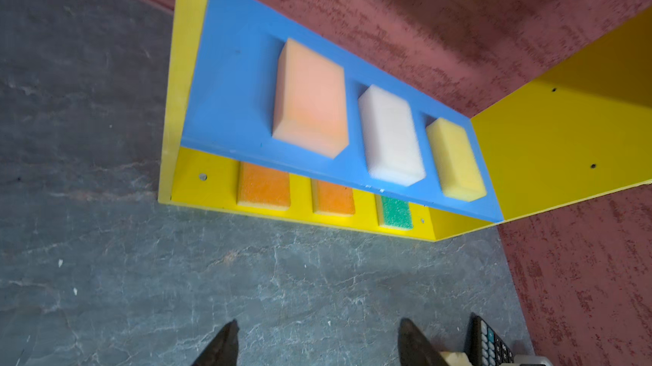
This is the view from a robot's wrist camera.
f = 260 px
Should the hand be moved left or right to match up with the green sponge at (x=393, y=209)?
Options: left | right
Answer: right
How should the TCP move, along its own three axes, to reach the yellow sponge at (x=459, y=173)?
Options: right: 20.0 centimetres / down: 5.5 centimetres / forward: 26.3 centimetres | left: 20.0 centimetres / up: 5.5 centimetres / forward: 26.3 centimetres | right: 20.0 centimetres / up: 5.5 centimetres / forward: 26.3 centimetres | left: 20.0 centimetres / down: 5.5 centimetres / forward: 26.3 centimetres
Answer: right: 20.0 centimetres / down: 5.5 centimetres / forward: 26.3 centimetres
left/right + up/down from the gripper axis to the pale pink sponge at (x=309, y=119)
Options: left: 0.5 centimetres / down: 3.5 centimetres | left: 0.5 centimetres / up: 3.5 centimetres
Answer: left: 0.5 centimetres / up: 3.5 centimetres
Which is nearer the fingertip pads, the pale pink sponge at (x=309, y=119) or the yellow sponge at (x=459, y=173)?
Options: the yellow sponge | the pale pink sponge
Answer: the pale pink sponge
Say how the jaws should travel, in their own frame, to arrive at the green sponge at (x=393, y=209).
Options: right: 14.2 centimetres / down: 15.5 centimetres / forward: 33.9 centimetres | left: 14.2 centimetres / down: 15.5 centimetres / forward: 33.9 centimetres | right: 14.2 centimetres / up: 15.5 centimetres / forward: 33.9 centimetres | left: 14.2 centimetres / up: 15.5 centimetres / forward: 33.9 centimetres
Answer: right: 14.2 centimetres / down: 15.5 centimetres / forward: 33.9 centimetres
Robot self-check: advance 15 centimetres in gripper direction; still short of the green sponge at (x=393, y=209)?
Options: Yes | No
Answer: Yes
